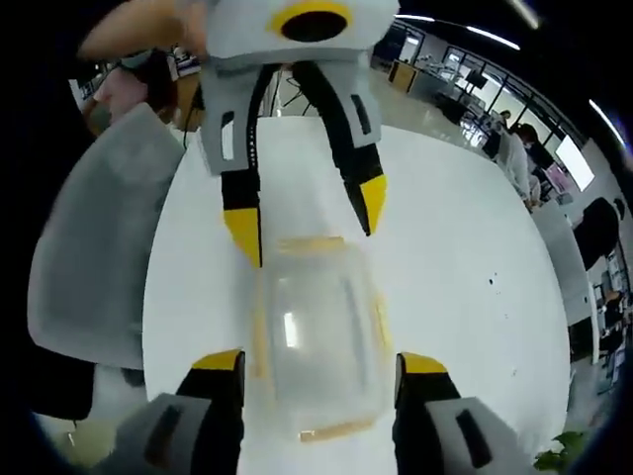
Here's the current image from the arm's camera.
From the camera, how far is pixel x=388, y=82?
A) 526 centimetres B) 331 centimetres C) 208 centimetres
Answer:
B
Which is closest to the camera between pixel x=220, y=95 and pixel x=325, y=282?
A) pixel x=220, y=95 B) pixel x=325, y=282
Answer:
A
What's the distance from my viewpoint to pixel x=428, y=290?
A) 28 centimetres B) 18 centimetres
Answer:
A
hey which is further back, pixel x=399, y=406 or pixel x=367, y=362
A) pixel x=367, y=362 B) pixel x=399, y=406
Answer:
A
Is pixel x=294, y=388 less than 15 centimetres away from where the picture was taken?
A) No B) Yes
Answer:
A
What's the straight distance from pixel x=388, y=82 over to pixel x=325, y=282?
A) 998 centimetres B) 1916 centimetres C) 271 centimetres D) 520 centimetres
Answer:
D
